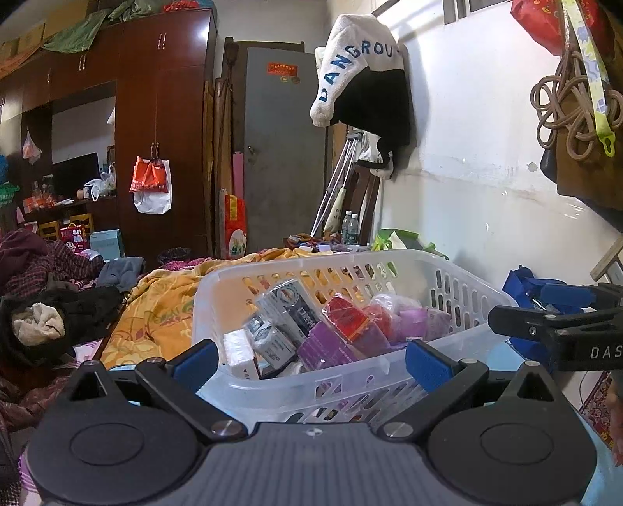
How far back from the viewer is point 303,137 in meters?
2.474

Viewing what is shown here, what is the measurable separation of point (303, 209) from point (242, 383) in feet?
8.749

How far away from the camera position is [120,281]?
3.627 ft

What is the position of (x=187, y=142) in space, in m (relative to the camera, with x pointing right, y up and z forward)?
(-0.976, 1.056, 1.973)

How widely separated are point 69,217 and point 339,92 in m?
2.483

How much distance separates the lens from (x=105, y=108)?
1.929 m

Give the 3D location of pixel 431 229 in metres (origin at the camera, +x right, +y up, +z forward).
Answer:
(0.511, 0.199, 1.159)

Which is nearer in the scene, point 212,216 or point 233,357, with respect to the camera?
point 233,357

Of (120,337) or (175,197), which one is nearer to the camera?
(120,337)

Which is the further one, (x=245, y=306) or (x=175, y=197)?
(x=175, y=197)

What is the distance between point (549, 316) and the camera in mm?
121

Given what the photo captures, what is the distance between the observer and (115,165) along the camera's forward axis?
73.66 inches

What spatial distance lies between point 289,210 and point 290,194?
157 mm

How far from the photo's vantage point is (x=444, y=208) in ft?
3.446

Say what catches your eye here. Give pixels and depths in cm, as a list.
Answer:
- white slotted plastic basket (460, 288): 30.9 cm
- grey box (292, 308): 26.2 cm
- hanging hooded garment (366, 78): 103.8 cm
- red packet (347, 315): 22.3 cm
- orange blanket (164, 308): 95.3 cm

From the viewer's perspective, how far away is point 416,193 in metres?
1.236

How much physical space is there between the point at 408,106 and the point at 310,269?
122.0cm

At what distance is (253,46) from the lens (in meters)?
2.107
